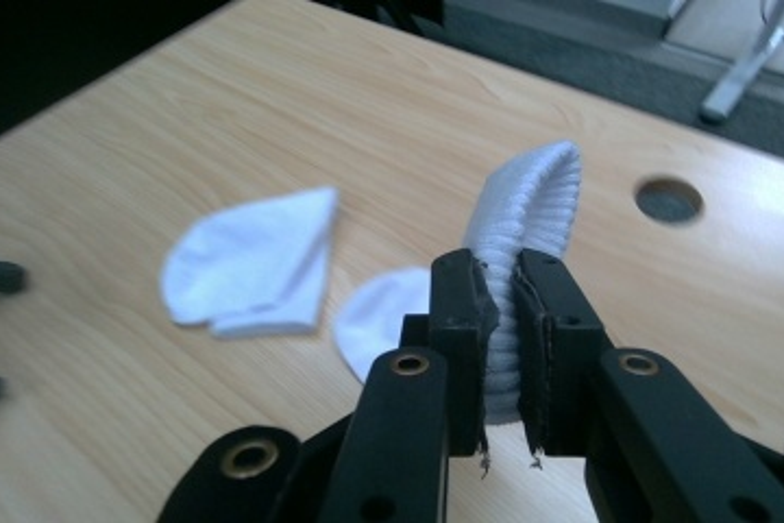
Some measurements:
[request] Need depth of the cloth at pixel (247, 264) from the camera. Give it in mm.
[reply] 327 millimeters.
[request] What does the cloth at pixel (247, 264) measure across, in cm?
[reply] 12 centimeters.
